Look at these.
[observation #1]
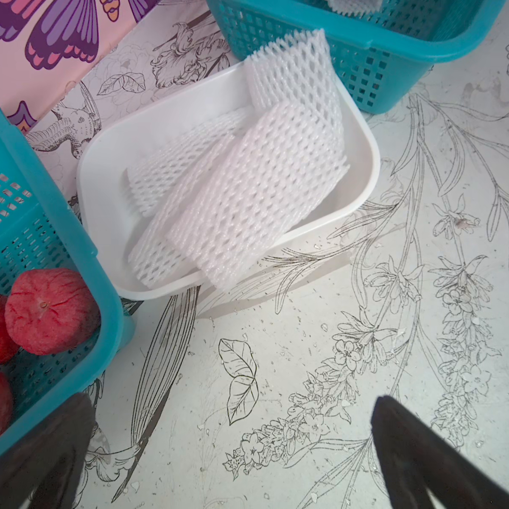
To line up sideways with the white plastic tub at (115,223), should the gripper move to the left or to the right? left
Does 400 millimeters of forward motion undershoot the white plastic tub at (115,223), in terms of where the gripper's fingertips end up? No.
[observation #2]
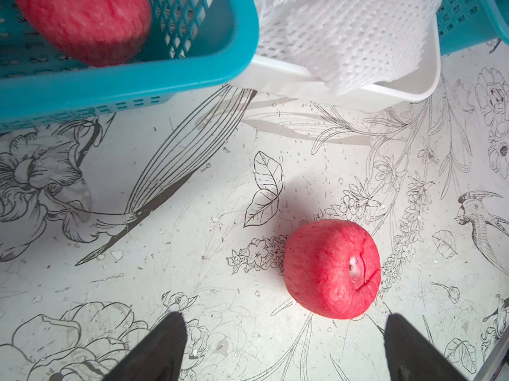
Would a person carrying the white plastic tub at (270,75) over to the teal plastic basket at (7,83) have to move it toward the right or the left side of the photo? left
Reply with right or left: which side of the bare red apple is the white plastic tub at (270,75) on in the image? right
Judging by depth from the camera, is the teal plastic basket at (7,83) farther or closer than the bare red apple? closer
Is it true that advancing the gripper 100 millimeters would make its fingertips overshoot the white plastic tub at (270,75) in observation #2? No.
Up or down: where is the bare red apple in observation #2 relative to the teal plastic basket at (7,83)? up
